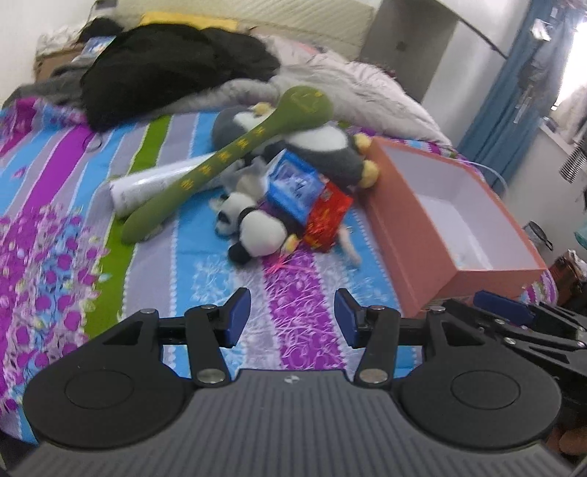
Question: In actual dimensions, is the blue packet at 296,186 or the black garment at 151,65 shorter in length?
Answer: The blue packet

Question: In relation to the black garment at 151,65, is the blue packet at 296,186 right or left in the image?
Answer: Right

Question: With the black garment at 151,65 as the reference, is the red packet at 327,214 to its left or right in the image?
Answer: Right

